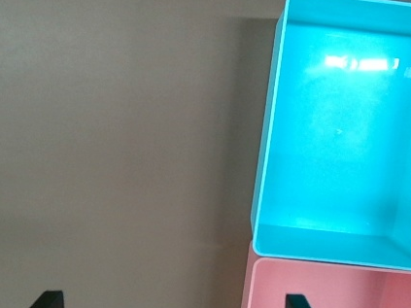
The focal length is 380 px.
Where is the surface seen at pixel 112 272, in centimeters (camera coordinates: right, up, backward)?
(-14.6, -18.5, -58.0)

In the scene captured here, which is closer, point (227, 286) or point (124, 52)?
point (124, 52)

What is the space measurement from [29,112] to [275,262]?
0.431m

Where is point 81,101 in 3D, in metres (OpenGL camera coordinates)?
(-0.179, 0.075, -0.542)

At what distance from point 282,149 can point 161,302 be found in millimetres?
307

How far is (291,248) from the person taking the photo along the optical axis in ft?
1.631

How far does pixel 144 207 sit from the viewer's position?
0.566 meters

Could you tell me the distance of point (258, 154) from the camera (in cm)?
55.6

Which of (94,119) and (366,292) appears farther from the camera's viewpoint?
(366,292)

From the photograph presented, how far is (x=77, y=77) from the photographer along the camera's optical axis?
53.7cm

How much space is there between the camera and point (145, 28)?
52.9 cm

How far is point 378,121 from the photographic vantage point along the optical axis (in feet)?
1.812

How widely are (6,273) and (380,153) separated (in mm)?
603

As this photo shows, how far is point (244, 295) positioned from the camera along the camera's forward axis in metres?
0.568

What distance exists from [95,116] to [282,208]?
0.308 metres

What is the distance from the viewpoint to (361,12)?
18.47 inches
